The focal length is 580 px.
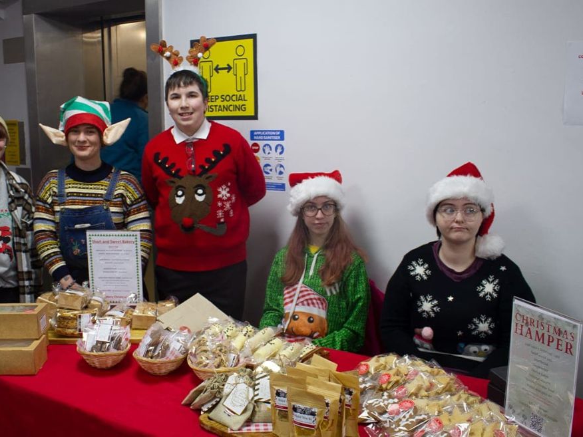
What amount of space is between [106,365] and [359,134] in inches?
68.9

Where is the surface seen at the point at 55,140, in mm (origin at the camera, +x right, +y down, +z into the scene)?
(-1143, -381, 2742)

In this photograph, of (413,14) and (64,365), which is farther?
(413,14)

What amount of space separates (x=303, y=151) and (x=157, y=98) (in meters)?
1.01

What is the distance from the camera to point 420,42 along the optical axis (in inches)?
111

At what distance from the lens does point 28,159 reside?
4071 mm

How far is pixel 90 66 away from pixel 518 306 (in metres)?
3.62

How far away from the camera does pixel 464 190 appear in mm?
2331

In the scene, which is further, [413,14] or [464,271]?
[413,14]

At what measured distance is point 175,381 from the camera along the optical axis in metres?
1.86

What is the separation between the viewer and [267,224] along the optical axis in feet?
11.2

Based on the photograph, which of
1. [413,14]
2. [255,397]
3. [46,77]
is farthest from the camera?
[46,77]

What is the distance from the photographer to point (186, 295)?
294 centimetres

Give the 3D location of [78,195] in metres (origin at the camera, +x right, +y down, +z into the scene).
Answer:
(-0.99, -0.11, 2.65)

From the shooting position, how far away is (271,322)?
8.66 ft

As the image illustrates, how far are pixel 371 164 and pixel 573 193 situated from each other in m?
0.93

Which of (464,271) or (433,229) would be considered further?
(433,229)

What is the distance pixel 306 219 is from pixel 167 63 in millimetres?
1481

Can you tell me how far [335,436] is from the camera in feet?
4.74

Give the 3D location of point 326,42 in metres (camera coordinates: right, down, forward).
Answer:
(0.18, -0.92, 3.05)

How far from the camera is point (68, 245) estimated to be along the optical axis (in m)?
2.67

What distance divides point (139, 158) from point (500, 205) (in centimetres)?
222

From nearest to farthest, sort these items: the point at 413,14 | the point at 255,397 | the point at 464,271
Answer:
the point at 255,397, the point at 464,271, the point at 413,14
